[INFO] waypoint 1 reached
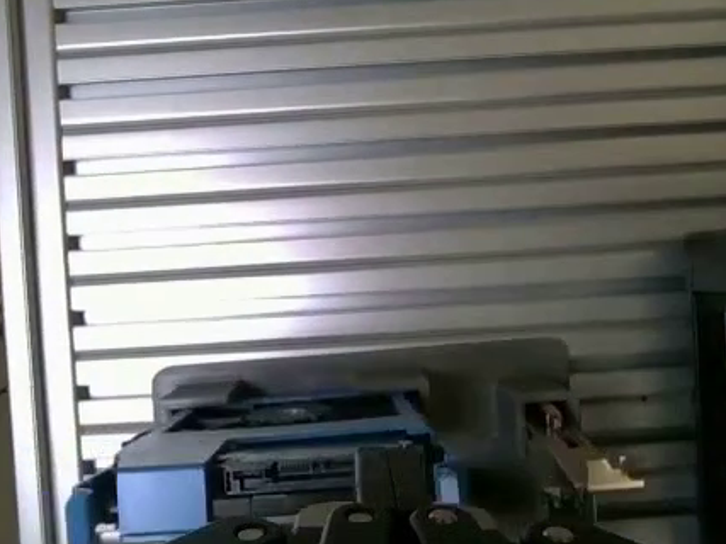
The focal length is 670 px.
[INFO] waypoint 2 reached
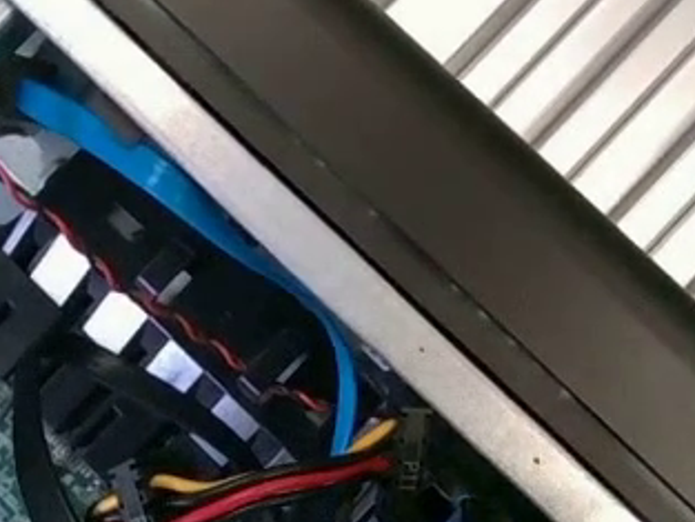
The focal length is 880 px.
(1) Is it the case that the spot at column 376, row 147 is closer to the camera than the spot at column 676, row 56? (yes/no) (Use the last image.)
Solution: yes
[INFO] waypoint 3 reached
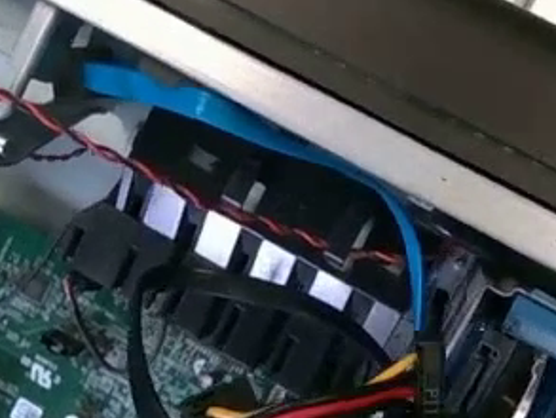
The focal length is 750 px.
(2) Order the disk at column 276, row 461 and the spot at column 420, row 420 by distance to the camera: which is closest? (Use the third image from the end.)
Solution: the disk at column 276, row 461
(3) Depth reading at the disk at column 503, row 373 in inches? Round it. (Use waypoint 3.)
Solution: ~7 in
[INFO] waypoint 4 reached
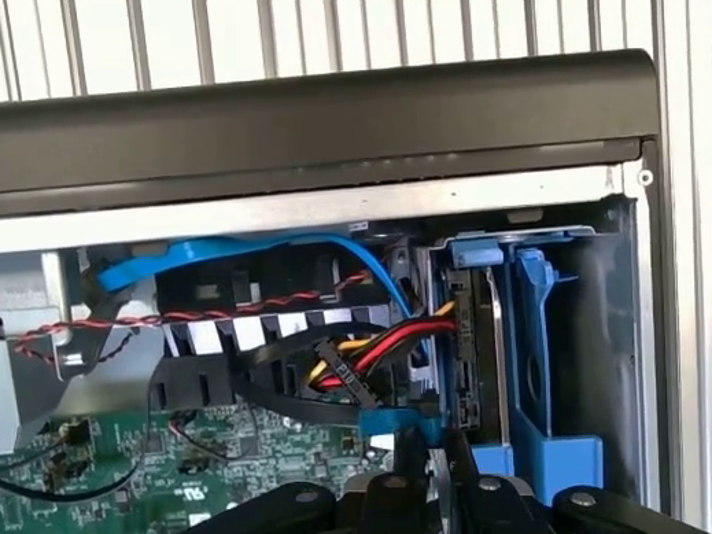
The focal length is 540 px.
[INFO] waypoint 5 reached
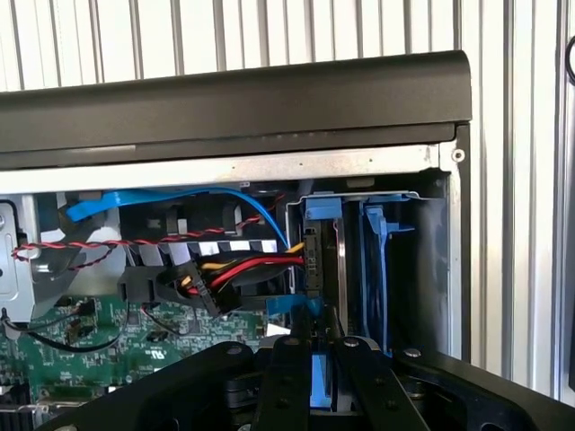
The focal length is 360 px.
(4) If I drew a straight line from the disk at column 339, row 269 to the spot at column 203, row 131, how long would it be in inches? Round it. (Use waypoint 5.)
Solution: ~3 in
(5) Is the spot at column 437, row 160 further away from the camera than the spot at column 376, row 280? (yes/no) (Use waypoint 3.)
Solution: no
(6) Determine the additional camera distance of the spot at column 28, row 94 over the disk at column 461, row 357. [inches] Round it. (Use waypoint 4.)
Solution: ~7 in
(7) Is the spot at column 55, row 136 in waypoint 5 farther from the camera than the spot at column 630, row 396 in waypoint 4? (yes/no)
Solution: no
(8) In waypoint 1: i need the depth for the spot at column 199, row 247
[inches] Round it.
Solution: ~14 in
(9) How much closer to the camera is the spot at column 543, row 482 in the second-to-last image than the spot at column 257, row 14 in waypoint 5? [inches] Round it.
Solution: 5 in
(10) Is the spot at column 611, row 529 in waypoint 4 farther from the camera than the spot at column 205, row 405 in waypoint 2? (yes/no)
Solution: no
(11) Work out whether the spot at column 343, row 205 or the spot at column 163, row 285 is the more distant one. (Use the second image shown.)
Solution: the spot at column 163, row 285
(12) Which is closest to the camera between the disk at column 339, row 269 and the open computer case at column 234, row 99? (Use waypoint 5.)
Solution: the open computer case
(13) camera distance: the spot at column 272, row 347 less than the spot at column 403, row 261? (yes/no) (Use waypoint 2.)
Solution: no
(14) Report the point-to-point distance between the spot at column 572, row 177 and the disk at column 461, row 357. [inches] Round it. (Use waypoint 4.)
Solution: ~3 in
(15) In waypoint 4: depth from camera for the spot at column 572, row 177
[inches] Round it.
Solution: ~7 in
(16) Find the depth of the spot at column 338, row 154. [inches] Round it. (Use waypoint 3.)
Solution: ~7 in
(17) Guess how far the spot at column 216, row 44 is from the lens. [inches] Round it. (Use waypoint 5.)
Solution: ~13 in
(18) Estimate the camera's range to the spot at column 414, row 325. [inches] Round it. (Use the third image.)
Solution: ~9 in
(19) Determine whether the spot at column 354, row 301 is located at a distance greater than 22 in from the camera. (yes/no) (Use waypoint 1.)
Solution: no
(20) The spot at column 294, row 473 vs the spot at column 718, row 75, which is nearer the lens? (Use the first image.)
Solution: the spot at column 294, row 473
